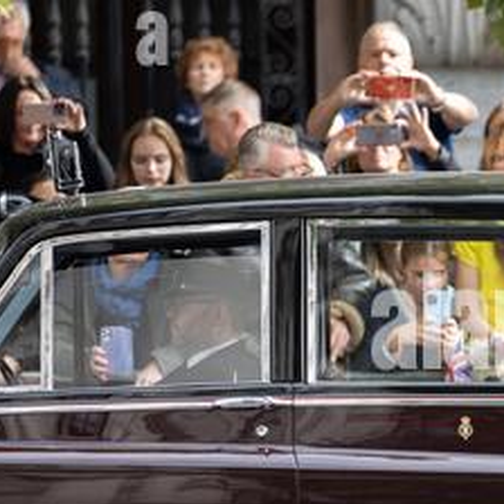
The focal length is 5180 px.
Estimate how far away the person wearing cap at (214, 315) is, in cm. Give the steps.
Edges: (207, 250), (207, 382)
Physical span ~ 37.2 cm
Apparent span = 382 - 250 = 132 px
Depth = focal length * physical span / apparent span = 5180 * 37.2 / 132 = 1459.8 cm
